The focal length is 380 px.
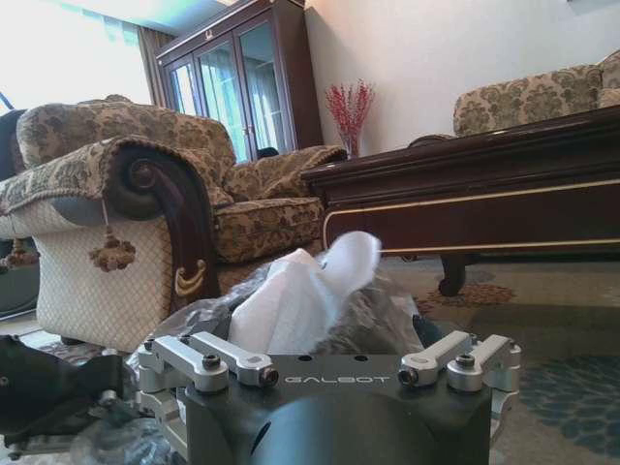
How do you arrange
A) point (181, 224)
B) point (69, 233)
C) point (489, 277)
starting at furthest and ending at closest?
1. point (489, 277)
2. point (69, 233)
3. point (181, 224)

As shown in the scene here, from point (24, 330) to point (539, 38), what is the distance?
3316 mm

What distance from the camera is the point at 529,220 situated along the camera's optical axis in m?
0.64

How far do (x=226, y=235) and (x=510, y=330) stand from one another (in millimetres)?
863

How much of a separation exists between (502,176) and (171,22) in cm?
403.3

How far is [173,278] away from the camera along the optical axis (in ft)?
3.42

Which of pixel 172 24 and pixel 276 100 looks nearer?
pixel 276 100

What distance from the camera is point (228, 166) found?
6.442ft

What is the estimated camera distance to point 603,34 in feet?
7.04

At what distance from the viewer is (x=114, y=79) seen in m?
3.56

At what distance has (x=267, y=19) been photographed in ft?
9.61

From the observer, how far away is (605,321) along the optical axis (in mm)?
1017

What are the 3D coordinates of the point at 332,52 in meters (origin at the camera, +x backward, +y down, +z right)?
(-3.118, -1.513, 0.229)

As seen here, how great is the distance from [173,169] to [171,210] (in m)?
0.11

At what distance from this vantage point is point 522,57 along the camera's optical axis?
7.801 feet

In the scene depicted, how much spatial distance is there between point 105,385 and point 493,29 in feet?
9.69

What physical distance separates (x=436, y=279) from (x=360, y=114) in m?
1.72

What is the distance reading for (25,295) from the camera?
2189 millimetres

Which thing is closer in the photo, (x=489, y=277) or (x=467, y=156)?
(x=467, y=156)

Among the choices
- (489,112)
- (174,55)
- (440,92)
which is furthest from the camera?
(174,55)

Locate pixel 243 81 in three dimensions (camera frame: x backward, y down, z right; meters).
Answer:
(-3.165, -1.290, -0.514)

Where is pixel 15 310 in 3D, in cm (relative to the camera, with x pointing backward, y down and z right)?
(-214.9, 42.7, -165.2)

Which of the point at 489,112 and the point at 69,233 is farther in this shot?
the point at 489,112
